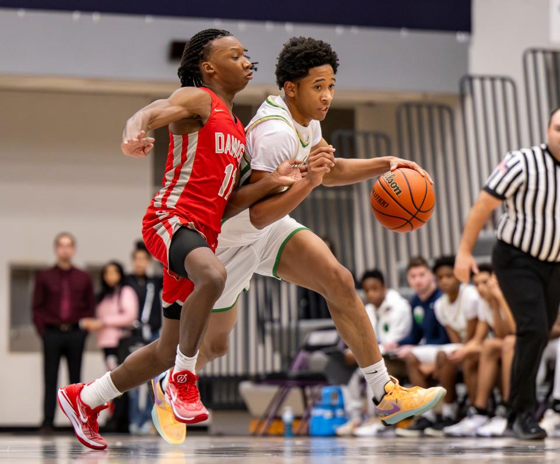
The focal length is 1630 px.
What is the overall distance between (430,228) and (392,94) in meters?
2.33

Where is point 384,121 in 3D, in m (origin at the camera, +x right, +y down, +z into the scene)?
(1.34, -1.42, 21.06)

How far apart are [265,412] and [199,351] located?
8124mm

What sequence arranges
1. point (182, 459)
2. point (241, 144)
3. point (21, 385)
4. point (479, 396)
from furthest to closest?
point (21, 385) > point (479, 396) > point (241, 144) > point (182, 459)

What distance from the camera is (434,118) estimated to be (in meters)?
19.8

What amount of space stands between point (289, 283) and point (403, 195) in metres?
11.6

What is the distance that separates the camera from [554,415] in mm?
11098

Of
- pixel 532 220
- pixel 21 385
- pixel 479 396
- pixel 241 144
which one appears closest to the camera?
pixel 241 144

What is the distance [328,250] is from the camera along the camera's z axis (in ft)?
22.9

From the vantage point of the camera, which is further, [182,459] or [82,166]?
[82,166]

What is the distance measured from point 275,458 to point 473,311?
6.56 meters

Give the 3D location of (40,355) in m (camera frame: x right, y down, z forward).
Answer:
(-2.98, 1.54, 20.36)

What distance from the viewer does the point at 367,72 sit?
18.1 meters

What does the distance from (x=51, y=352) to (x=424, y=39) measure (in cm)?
556

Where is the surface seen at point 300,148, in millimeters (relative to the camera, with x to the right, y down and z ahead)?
(86, -357, 6992)

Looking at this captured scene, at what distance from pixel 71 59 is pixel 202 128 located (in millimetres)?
10805

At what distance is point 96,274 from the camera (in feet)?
69.1

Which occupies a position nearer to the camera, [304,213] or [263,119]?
[263,119]

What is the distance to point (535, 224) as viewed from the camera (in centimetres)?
931

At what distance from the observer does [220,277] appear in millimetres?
6236

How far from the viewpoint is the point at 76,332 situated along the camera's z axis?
1626 cm

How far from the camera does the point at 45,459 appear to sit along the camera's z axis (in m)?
5.87

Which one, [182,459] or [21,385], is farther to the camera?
[21,385]
